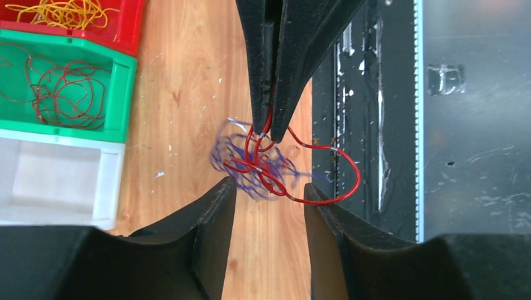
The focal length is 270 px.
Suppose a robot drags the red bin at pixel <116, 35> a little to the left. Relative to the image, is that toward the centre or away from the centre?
Away from the centre.
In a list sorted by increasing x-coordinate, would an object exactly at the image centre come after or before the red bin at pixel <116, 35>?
After.
